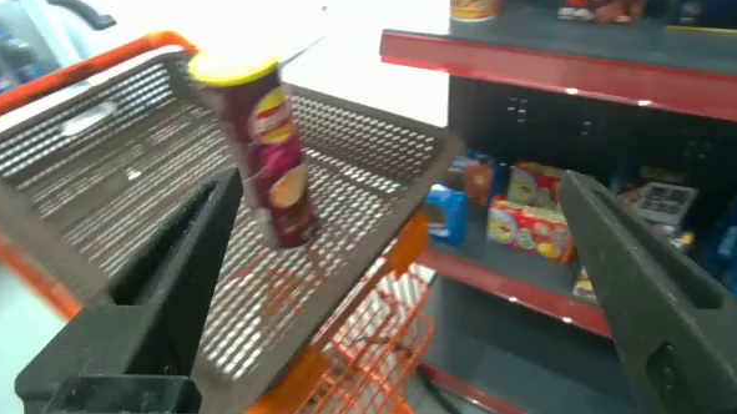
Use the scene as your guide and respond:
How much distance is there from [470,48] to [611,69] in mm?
150

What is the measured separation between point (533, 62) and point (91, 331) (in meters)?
0.479

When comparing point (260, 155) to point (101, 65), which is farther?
point (101, 65)

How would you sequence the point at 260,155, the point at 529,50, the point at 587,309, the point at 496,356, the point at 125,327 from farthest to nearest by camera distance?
the point at 496,356, the point at 587,309, the point at 529,50, the point at 260,155, the point at 125,327

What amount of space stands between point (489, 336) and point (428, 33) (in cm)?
69.5

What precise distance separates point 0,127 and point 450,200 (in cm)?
61.0

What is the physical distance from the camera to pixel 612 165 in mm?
639

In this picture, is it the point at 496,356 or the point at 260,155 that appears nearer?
the point at 260,155

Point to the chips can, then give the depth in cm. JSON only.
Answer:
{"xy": [268, 151], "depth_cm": 32.5}

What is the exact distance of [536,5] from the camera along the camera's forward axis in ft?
1.671

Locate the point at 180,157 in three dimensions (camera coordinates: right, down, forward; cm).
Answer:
(-24.4, -6.4, 52.9)

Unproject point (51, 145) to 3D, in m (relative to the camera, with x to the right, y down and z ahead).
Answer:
(-0.392, -0.076, 0.501)

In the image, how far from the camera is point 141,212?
0.475 m

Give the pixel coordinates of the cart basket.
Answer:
(81,201)

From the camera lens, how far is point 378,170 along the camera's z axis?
47.8cm

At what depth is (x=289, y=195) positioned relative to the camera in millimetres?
361

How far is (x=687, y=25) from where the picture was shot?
0.444 m

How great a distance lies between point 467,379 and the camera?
2.883 feet

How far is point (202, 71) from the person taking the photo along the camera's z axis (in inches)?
11.10
